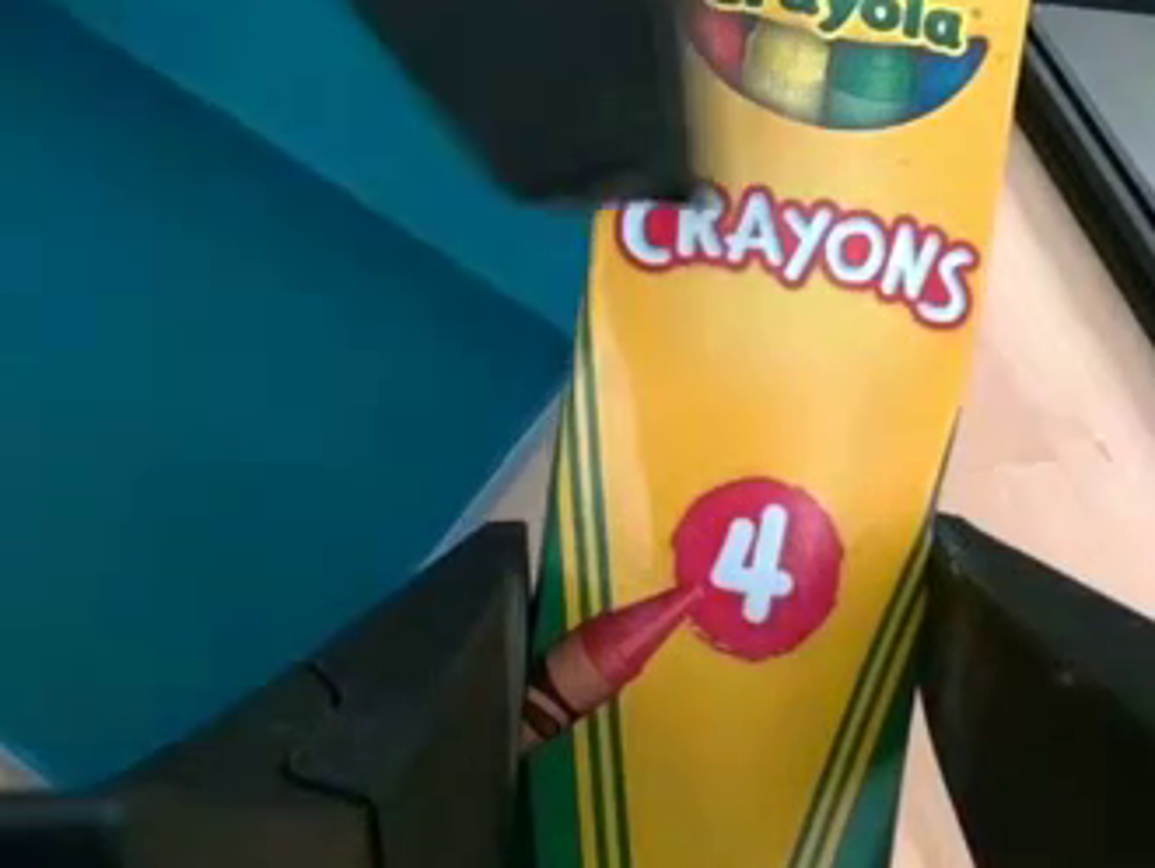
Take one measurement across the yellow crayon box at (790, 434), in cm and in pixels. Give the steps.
Real size ≈ 3.3 cm
Edge pixels: (568, 398), (944, 459)
Apparent size = √((944 − 568)² + (459 − 398)²) = 381 px
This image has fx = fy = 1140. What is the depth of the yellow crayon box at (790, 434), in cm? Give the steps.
Distance = focal length × real size ÷ apparent size = 1140 × 3.3 ÷ 381 = 9.9 cm
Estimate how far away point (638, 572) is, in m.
0.096
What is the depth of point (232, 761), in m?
0.061
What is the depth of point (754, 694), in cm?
9.5
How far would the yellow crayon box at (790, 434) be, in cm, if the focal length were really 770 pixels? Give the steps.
Distance = focal length × real size ÷ apparent size = 770 × 3.3 ÷ 381 = 6.7 cm
